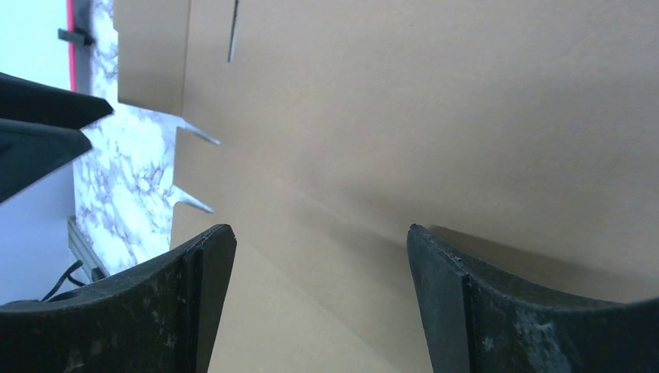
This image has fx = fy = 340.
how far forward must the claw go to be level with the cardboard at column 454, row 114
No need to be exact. 3 centimetres
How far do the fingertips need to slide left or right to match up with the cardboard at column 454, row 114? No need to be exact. right 6 centimetres
